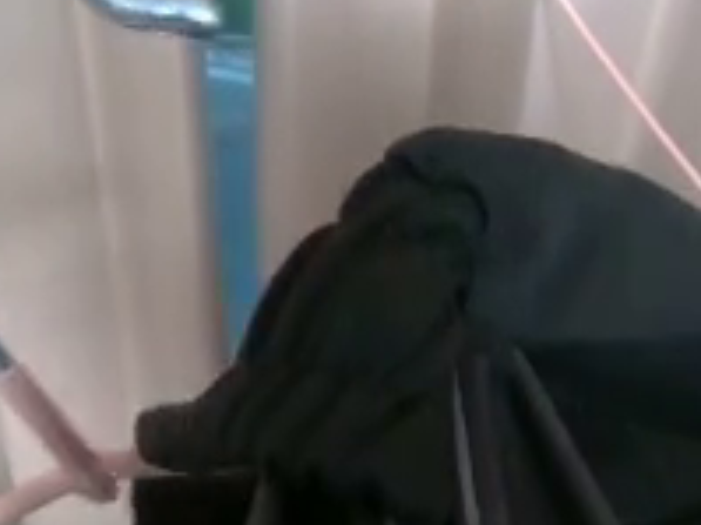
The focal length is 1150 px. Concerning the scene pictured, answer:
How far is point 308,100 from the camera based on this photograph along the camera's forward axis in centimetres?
81.1

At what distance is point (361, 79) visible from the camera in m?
0.793

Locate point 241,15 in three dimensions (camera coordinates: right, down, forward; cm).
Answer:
(-7.4, -16.1, 77.5)

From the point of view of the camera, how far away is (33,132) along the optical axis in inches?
34.09

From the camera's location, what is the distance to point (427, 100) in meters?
0.799

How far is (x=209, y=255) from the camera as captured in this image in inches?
36.65

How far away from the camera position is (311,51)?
783 mm

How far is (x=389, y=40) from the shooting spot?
77.1cm

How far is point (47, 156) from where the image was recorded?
881mm

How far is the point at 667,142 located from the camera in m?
0.782
